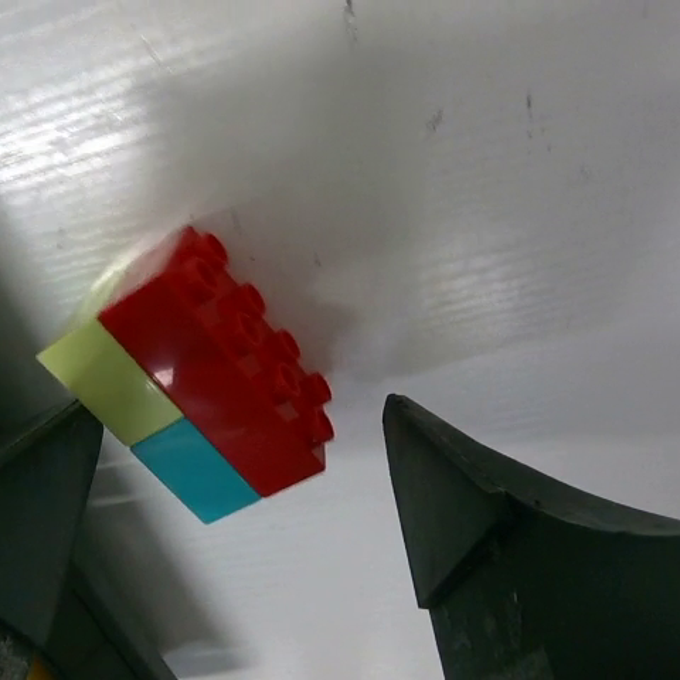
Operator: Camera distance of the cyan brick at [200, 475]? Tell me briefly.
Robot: The cyan brick at [200, 475] sits about 14 centimetres away.
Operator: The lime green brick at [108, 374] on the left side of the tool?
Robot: Yes
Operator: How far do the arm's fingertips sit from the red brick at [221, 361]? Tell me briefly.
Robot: The gap is 3 centimetres.
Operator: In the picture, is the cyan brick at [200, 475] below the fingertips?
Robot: Yes.
